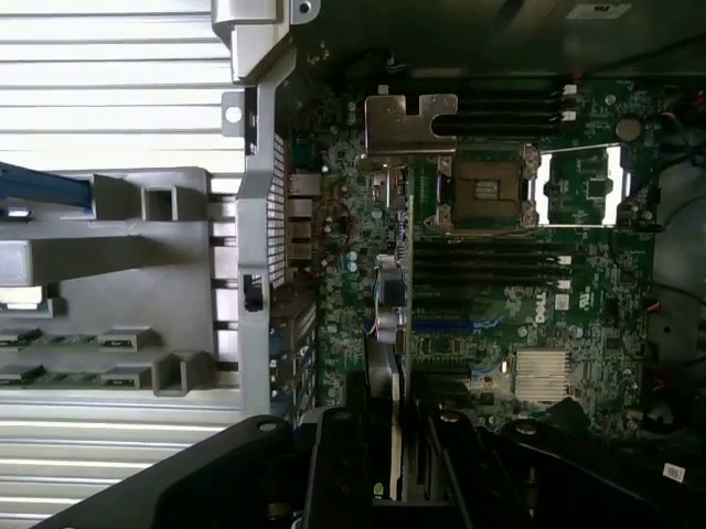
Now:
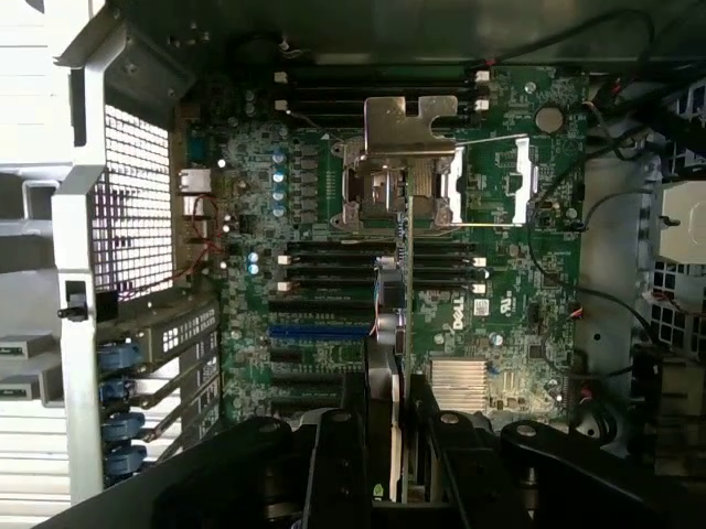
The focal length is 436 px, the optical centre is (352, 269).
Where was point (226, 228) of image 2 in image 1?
[328, 229]
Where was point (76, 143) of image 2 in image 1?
[246, 152]
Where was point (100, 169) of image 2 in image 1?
[270, 176]
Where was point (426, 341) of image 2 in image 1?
[510, 333]
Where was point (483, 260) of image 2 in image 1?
[569, 258]
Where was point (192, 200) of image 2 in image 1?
[302, 202]
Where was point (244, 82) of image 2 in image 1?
[345, 93]
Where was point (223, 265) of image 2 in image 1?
[324, 263]
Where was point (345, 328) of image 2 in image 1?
[435, 322]
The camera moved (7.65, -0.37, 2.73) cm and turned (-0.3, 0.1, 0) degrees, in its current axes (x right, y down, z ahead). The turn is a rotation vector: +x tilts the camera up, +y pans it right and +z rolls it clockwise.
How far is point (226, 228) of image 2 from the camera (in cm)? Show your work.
In image 1: (328, 229)
Lens distortion: small
Corrected for the turn = (328, 229) rotated by (0.3, -0.1, 0) degrees = (327, 227)
Shift in x = 327 - 226 = 101 px
Pixels from centre = 327 - 352 = -25 px
Depth = (focal length * move right - pixels from centre * move ahead) / shift = (436 * 7.65 - (-25) * 2.73) / 101 = (3335.4 - (-68.25)) / 101 = 3403.65 / 101 = 33.7 cm
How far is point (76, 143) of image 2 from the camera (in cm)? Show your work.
In image 1: (246, 152)
Lens distortion: small
Corrected for the turn = (246, 152) rotated by (0.3, -0.1, 0) degrees = (245, 149)
Shift in x = 245 - 76 = 169 px
Pixels from centre = 245 - 352 = -107 px
Depth = (focal length * move right - pixels from centre * move ahead) / shift = (436 * 7.65 - (-107) * 2.73) / 169 = (3335.4 - (-292.11)) / 169 = 3627.51 / 169 = 21.5 cm
